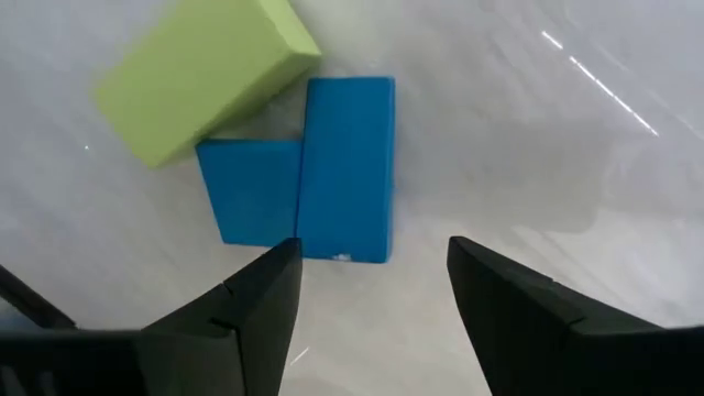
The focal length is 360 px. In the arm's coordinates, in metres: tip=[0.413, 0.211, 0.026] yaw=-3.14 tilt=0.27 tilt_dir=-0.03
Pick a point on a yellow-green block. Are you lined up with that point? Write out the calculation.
Yellow-green block: at (204, 87)
Where the gripper would land: (385, 251)
Gap right in the image ~ -0.051 m
Gap up in the image ~ 0.049 m
Image right, in the arm's axes = (cos(yaw), sin(yaw)) = (cos(-3.14), sin(-3.14)) = (-1.000, -0.002)
Image up, in the arm's axes = (-sin(yaw), cos(yaw)) = (0.002, -1.000)
Move = gap right * image right + gap up * image up = -0.051 * (-1.000, -0.002) + 0.049 * (0.002, -1.000) = (0.051, -0.049) m
Goal = tip + move = (0.413, 0.211) + (0.051, -0.049) = (0.464, 0.162) m
Length of the move = sqrt(0.051**2 + (-0.049)**2) = 0.071 m
Lined up (within 0.02 m)? 0.071 >= 0.02, so no
